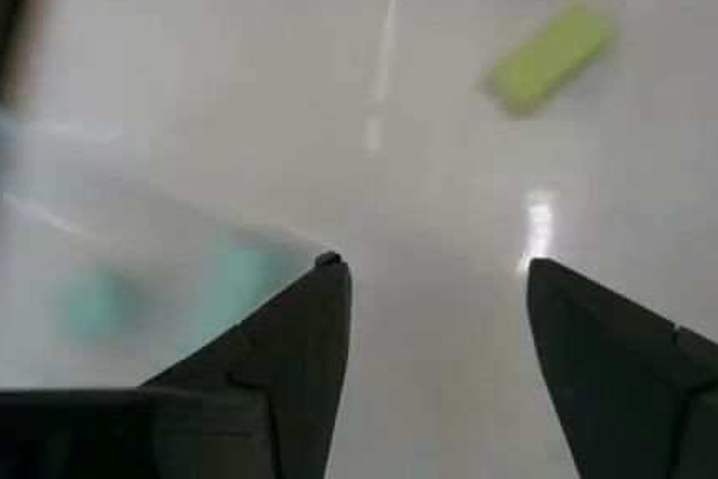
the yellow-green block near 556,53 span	2.7 inches
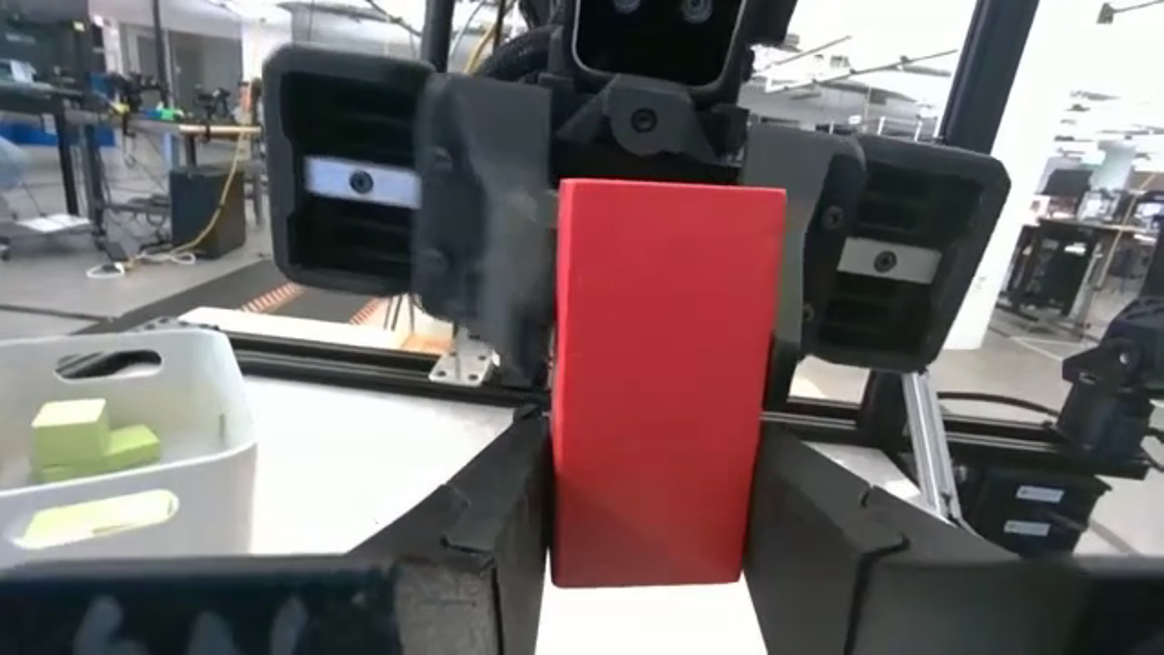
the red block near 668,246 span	2.4 inches
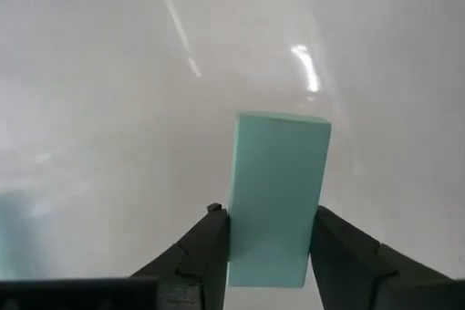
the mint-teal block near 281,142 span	2.3 inches
